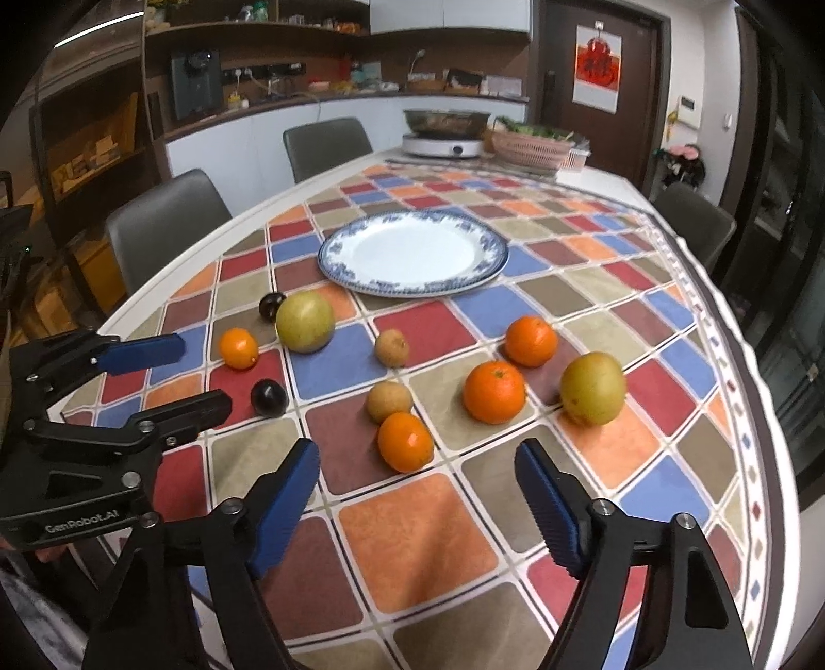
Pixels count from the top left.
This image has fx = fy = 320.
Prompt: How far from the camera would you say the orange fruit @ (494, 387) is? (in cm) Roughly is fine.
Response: 19 centimetres.

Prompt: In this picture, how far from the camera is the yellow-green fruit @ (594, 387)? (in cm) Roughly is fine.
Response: 17 centimetres.

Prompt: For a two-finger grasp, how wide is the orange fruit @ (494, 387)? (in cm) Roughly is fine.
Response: 4 centimetres.

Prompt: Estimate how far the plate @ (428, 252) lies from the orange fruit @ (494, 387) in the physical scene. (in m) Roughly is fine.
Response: 0.23 metres.

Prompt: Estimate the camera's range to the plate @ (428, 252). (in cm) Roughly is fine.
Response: 36 centimetres.

